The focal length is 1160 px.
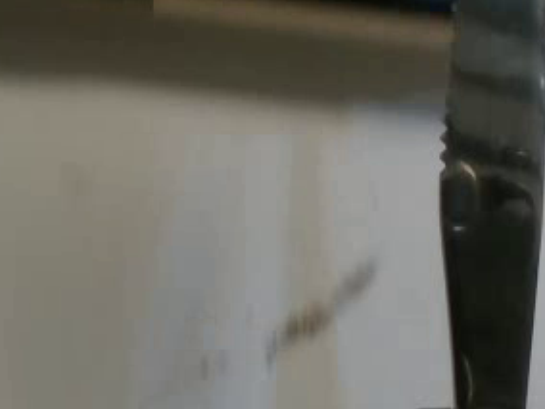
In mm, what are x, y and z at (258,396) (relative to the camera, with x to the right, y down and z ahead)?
(-4, 58, 346)

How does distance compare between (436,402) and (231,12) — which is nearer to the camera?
(231,12)

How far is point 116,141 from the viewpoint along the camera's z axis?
1.170 ft

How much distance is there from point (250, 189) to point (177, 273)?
3.4cm

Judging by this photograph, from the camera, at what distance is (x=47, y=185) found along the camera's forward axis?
0.353m

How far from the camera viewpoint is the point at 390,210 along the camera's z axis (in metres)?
0.358

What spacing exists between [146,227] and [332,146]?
63 millimetres

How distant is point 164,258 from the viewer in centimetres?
35.1

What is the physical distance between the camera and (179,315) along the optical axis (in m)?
0.349

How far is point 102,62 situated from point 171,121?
2.8cm

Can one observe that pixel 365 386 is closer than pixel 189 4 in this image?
No

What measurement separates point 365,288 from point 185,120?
7.6 cm

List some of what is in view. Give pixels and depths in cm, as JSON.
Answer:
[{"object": "knife", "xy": [497, 116], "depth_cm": 17.0}]

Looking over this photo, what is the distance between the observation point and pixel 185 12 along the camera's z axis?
0.309 m

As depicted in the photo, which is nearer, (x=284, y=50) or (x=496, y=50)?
(x=496, y=50)

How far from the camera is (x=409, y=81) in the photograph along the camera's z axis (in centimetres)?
36.5

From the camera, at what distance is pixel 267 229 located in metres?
0.355

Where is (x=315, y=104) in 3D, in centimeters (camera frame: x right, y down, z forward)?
(1.3, -3.1, 36.2)
